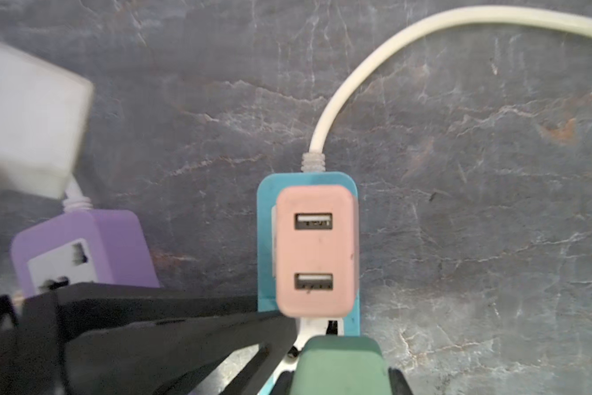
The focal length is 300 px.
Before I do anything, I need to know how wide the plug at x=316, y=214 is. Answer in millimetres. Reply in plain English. 27 mm
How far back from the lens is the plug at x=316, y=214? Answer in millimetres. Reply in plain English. About 95 mm.
